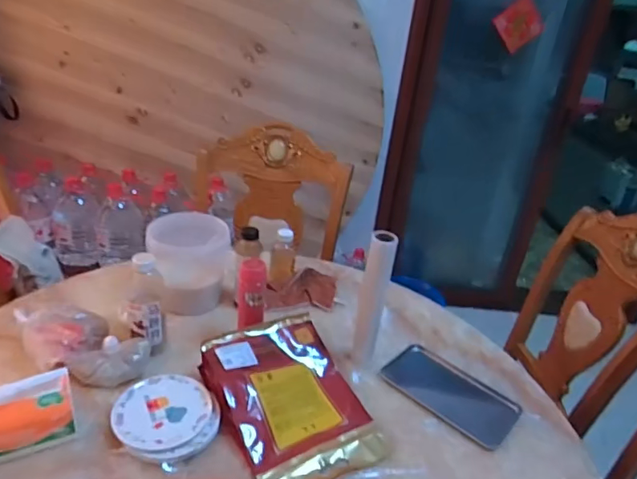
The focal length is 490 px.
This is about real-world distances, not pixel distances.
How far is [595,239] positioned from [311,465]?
0.980 m

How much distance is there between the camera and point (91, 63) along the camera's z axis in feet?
6.287

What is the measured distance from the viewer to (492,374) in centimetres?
103.3

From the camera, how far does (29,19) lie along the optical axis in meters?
1.817

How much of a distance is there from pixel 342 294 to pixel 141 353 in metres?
0.509

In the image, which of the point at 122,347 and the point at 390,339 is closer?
the point at 122,347

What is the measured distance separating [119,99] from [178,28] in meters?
0.390

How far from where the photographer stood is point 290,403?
87.8 centimetres

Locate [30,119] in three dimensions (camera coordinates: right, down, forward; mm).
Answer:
(-1151, -481, 1975)

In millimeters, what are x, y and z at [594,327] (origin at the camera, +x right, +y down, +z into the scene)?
(712, 227, 1234)

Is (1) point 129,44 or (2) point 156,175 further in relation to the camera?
(2) point 156,175

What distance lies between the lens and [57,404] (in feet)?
2.535

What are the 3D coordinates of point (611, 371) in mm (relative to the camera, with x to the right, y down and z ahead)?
(686, 310, 1122)

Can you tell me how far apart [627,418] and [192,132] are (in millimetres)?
1778

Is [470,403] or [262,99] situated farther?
[262,99]

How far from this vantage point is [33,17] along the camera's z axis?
5.956 ft

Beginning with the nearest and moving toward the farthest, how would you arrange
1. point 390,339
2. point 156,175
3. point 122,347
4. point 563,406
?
point 122,347 < point 390,339 < point 563,406 < point 156,175

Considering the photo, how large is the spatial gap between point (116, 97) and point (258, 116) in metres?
0.578

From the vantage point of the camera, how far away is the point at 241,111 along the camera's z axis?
2.015m

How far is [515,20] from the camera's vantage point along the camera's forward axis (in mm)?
1827

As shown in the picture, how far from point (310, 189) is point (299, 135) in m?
0.573

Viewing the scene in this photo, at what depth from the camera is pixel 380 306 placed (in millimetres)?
939

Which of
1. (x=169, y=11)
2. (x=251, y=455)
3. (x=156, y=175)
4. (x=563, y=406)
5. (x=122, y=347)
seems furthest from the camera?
(x=156, y=175)
